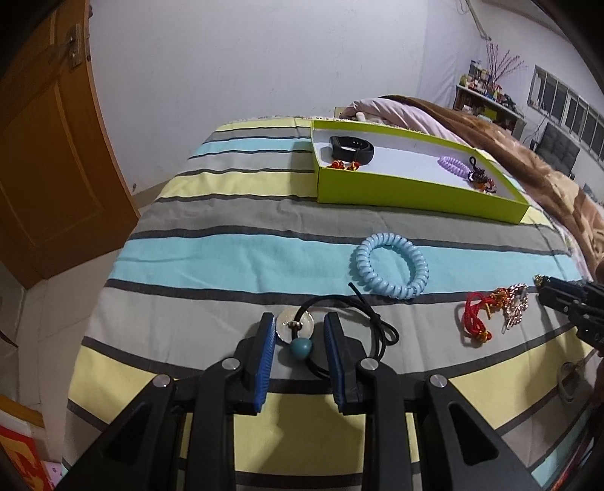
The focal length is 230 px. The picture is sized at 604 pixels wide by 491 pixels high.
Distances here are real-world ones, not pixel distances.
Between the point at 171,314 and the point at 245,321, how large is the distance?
0.157 ft

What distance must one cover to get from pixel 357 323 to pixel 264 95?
1236 mm

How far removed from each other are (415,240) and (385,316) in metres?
0.076

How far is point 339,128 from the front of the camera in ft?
0.889

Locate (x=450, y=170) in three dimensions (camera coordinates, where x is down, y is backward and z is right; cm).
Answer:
(-12.4, -25.6, 21.2)

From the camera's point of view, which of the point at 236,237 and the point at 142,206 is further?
the point at 142,206

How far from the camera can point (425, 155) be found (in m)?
0.286

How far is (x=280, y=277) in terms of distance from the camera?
0.472 feet

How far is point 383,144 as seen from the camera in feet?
0.929

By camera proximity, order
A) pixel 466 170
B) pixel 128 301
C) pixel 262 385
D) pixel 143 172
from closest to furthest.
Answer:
pixel 262 385, pixel 128 301, pixel 466 170, pixel 143 172

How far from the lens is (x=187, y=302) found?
130 mm

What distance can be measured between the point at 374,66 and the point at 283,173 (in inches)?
58.18

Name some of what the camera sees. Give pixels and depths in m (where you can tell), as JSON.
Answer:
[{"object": "cluttered shelf", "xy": [487, 94]}, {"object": "teal bead", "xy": [301, 346], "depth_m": 0.110}, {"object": "black band", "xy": [351, 148]}, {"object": "black-cord pendant", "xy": [295, 328]}, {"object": "orange wooden door", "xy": [45, 151]}, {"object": "light-blue coil tie", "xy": [391, 270]}]

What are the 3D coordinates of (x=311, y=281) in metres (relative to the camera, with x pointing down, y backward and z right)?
(0.013, -0.143, 0.008)

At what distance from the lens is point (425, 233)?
0.174m

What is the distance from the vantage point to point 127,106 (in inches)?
26.30

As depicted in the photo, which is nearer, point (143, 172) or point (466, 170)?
point (466, 170)

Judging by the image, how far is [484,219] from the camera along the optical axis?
0.639 ft
